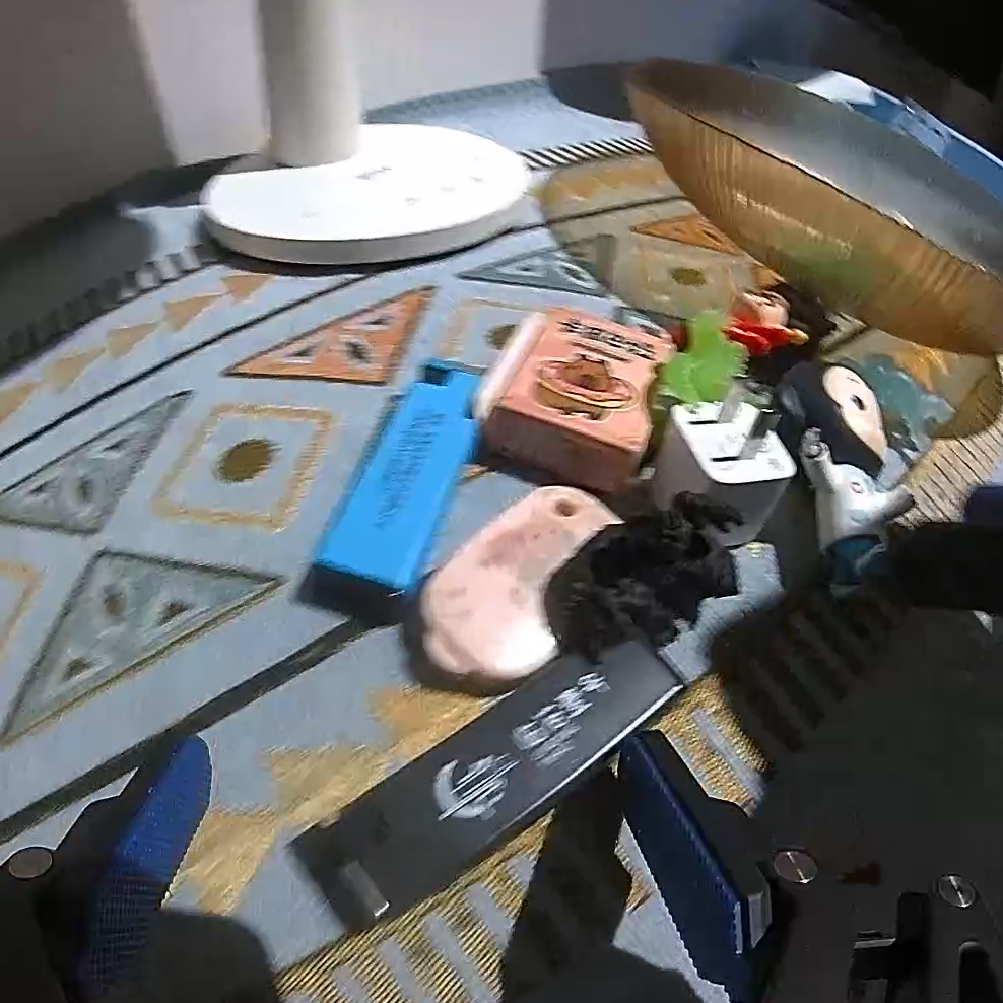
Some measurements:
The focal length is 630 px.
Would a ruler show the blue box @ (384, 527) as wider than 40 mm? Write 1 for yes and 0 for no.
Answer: 0
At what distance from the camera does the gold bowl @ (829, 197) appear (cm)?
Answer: 14.3 cm.
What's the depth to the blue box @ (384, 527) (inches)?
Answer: Close to 5.7 in.
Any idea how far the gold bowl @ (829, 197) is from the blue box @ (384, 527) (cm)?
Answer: It's about 18.3 cm.
